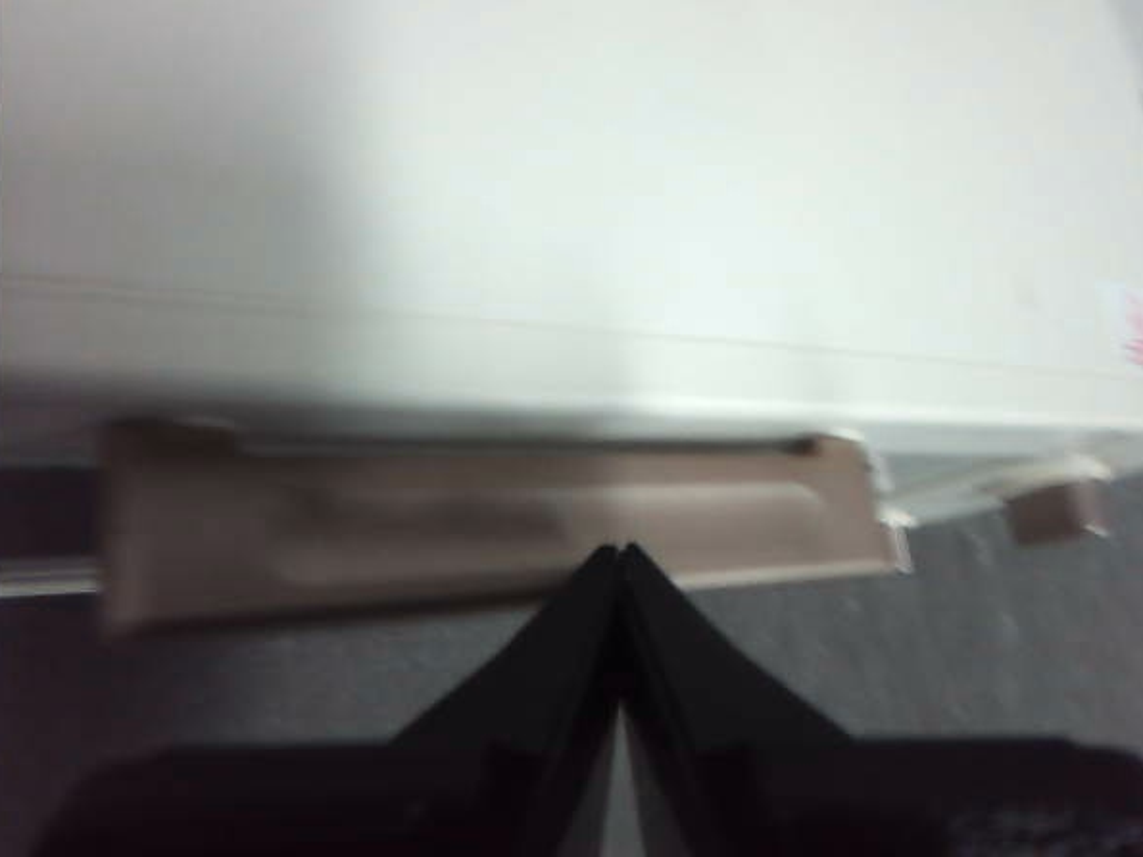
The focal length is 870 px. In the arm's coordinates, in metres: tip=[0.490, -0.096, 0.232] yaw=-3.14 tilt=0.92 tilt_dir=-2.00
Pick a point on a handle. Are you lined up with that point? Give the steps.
Handle: pixel (490, 537)
Going straight down, the gripper lands at: (311, 731)
Error right in the picture ≈ -0.014 m, ignoring height (the point only appears right of the landing spot because of the viewpoint)
Error up in the picture ≈ 0.013 m
Picture right, in the arm's axes = (cos(yaw), sin(yaw)) = (cos(-3.14), sin(-3.14)) = (-1.000, -0.002)
Picture up, in the arm's axes = (-sin(yaw), cos(yaw)) = (0.002, -1.000)
Move = error right · picture right + error up · picture up = -0.014 · (-1.000, -0.002) + 0.013 · (0.002, -1.000) = (0.014, -0.013) m
New position = tip + move = (0.490, -0.096) + (0.014, -0.013) = (0.504, -0.109) m
Length of the move = √(0.014² + (-0.013)²) = 0.019 m
Lined up (within 0.02 m)? 0.019 < 0.02, so yes
